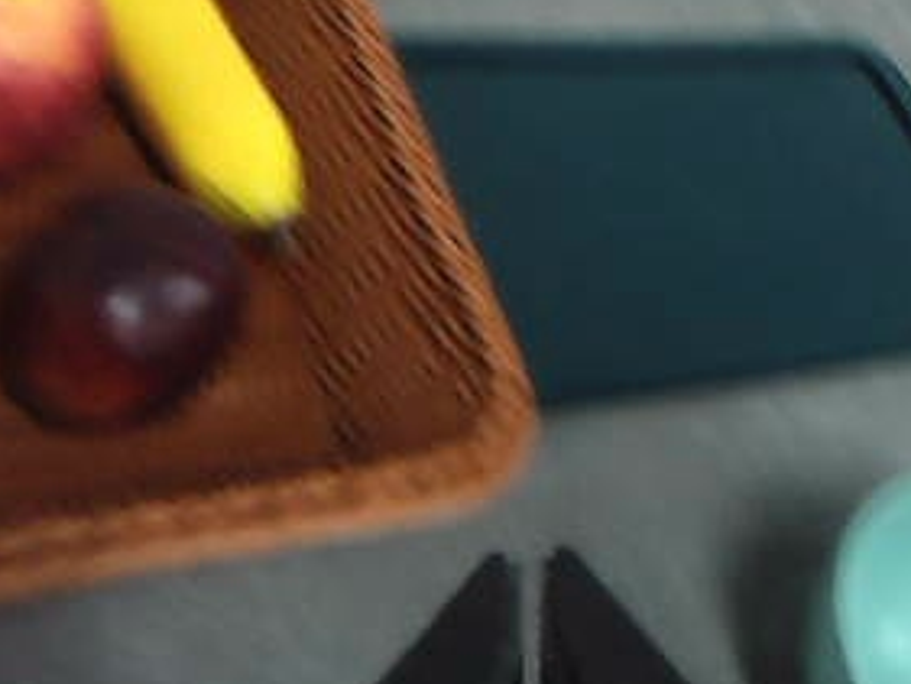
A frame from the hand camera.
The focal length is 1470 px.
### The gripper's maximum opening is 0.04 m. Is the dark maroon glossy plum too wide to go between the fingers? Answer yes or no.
yes

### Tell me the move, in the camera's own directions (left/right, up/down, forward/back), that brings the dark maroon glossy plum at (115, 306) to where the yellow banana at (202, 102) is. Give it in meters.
right: 0.005 m, up: 0.057 m and forward: 0.074 m

